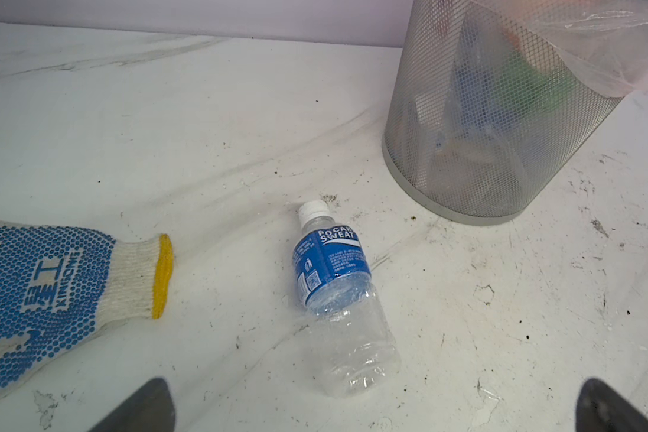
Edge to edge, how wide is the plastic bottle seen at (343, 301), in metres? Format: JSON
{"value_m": 0.062}
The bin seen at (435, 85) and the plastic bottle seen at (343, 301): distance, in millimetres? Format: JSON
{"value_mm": 206}
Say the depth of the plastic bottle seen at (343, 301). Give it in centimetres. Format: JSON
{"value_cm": 32.3}
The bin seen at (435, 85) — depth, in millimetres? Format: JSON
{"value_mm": 388}
